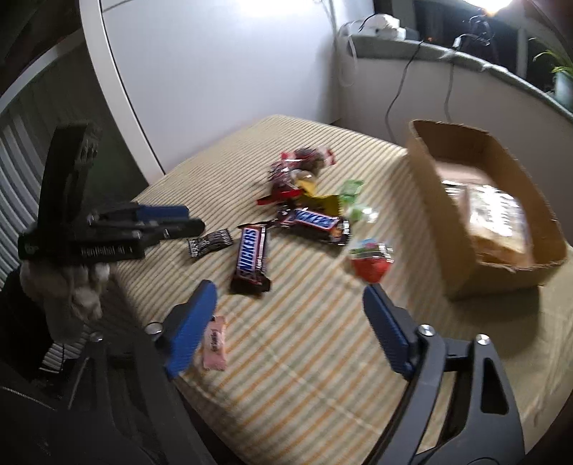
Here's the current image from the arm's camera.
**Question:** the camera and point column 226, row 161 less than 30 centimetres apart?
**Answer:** no

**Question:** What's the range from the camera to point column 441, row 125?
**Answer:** 25.6 centimetres

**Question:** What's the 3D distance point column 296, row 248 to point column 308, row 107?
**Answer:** 54.3 centimetres

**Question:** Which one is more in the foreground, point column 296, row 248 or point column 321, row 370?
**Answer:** point column 321, row 370

